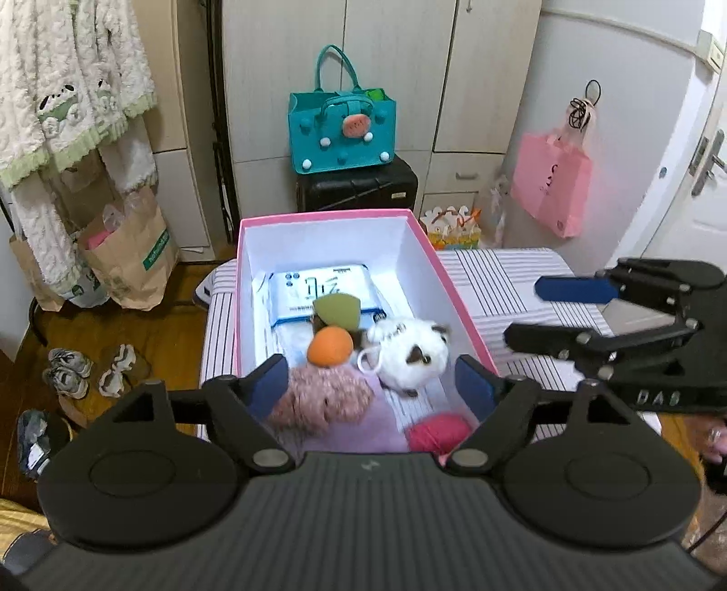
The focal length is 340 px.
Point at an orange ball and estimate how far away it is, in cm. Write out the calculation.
Position in the image: (330, 347)
Edge pixels: (308, 347), (352, 347)
Size in pixels = 352 - 308 = 44 px
Actual size: about 4.3 cm
Distance from the camera = focal length * actual size / size in pixels = 340 * 4.3 / 44 = 33.2 cm
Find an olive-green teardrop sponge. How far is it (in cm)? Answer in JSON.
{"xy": [339, 312], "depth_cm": 33.8}
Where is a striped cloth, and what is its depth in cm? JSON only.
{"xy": [509, 282], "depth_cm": 48.6}
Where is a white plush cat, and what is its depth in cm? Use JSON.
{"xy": [411, 353], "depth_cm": 30.4}
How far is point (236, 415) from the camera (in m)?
0.077
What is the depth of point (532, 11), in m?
0.775
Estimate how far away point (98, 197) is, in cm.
91.0
